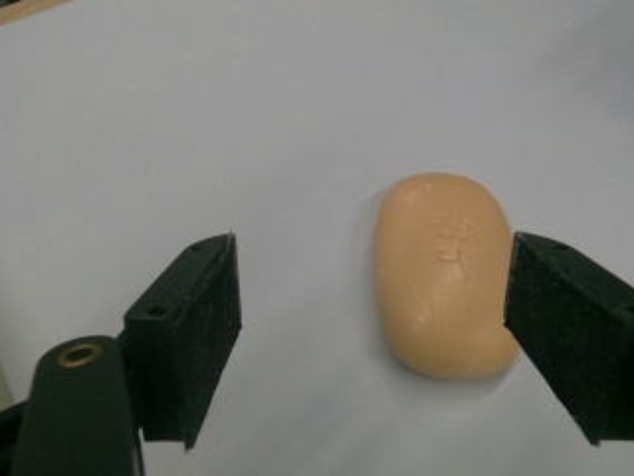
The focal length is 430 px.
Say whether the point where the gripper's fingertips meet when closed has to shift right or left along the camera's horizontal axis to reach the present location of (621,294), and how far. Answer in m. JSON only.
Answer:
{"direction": "right", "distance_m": 0.038}

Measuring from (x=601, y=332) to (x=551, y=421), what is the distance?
0.340ft

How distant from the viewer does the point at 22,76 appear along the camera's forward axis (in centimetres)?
27.4

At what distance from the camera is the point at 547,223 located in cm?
19.7

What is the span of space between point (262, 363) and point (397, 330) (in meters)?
0.05

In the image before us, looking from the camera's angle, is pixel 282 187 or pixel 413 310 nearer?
pixel 413 310

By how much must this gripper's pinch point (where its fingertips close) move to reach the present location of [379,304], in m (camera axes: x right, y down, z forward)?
(0.011, 0.019, 0.055)

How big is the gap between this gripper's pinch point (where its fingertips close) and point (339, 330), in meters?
0.07

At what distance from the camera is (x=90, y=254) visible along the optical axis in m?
0.20

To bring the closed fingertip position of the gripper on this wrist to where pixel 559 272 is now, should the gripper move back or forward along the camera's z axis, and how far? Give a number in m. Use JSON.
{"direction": "back", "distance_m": 0.032}

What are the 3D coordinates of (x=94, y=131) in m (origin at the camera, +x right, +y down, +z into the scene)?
(-0.126, -0.060, 0.243)

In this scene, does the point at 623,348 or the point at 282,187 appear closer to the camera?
the point at 623,348

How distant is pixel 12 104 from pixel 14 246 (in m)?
0.11

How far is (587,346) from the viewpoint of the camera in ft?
0.24

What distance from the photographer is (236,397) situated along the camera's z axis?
6.37 inches

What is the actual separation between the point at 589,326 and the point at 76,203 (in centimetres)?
22.3

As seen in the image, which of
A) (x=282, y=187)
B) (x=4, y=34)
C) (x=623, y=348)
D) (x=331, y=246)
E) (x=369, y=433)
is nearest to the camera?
(x=623, y=348)

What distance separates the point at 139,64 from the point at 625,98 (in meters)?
0.29

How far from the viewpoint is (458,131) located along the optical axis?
0.760ft

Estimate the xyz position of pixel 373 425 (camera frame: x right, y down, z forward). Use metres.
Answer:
(0.020, 0.068, 0.154)

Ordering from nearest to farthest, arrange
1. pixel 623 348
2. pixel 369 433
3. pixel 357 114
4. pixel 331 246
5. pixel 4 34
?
pixel 623 348, pixel 369 433, pixel 331 246, pixel 357 114, pixel 4 34

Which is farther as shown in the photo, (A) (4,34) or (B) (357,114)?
(A) (4,34)

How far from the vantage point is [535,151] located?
22.1 cm

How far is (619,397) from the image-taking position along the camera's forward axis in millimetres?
67

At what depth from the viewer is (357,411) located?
15.7 cm

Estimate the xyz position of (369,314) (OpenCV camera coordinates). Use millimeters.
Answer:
(22, 32, 177)

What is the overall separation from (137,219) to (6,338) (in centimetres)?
7.2
